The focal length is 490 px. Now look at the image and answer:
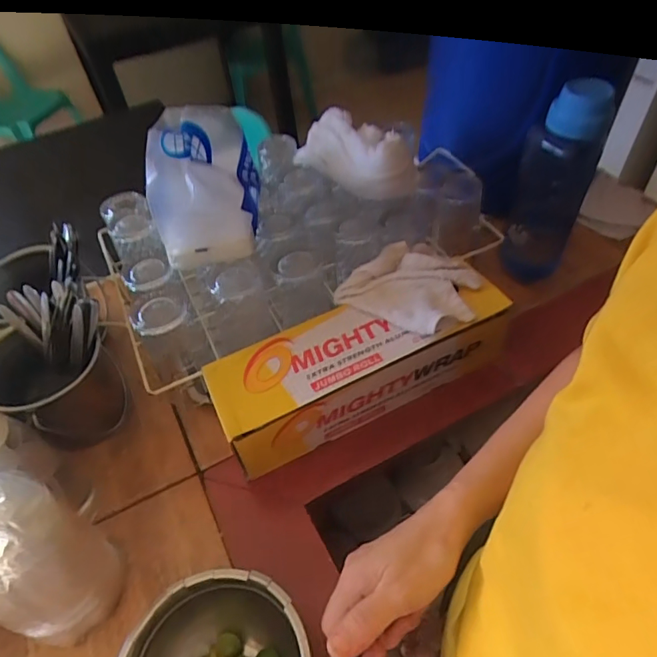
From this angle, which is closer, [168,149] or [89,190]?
[168,149]

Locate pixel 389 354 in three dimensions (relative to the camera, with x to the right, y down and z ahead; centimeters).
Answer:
(6.8, 2.9, 54.6)

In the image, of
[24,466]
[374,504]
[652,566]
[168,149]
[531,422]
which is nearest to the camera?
[652,566]

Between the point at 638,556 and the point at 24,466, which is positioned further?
the point at 24,466

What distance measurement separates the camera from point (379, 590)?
320mm

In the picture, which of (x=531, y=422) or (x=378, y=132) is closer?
(x=531, y=422)

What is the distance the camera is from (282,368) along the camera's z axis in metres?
0.543

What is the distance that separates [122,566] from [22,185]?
113.1 centimetres

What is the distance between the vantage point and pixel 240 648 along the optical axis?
0.463 m

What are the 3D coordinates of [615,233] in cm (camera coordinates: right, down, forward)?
(44.6, -14.8, 75.9)

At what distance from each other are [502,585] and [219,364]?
359 mm

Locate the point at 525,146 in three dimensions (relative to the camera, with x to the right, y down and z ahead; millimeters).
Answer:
(263, -243, 653)

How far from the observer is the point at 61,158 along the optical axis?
120.8cm

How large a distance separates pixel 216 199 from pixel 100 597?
41.1 cm

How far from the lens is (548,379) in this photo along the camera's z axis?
16.97 inches

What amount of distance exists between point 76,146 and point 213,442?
3.028 ft

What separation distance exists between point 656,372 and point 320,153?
0.533 meters

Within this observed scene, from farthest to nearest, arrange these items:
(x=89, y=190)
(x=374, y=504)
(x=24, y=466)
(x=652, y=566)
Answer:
(x=89, y=190), (x=374, y=504), (x=24, y=466), (x=652, y=566)

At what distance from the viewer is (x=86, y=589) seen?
44.6 centimetres

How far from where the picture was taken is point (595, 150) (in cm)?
61.4

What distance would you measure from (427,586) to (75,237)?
56.0cm

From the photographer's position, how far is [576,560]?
228mm

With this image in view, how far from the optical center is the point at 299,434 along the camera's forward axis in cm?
55.4
